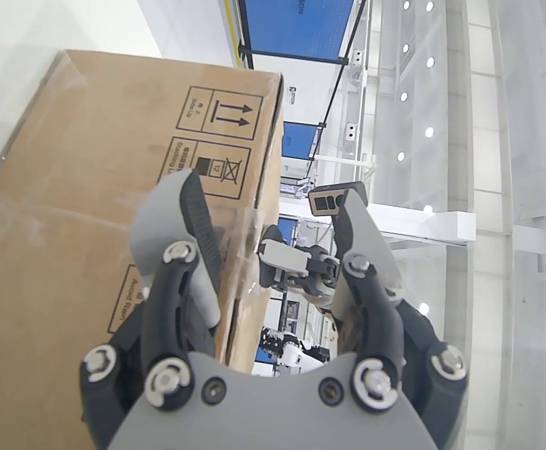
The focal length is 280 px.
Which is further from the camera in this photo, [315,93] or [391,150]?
[391,150]

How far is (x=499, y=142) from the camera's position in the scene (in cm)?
708.6

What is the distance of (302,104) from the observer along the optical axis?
362.0 centimetres

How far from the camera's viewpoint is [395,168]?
8.688 metres

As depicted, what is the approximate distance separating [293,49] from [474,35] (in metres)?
7.749

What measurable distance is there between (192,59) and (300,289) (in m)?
1.905

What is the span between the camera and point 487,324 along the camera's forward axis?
6605 mm

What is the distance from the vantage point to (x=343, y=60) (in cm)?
269.5

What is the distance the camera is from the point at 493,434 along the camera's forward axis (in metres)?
6.007

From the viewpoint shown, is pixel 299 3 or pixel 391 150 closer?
pixel 299 3

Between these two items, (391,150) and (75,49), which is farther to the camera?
(391,150)

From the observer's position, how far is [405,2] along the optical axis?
8.152m

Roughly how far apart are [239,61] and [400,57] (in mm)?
8019

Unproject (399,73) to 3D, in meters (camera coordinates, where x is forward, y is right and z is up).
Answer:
(8.457, 4.112, 4.905)

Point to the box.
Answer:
[69, 214]

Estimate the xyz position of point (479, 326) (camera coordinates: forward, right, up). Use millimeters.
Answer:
(6606, 4874, -2423)

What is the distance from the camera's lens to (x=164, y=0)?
1227 mm

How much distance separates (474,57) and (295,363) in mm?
9178
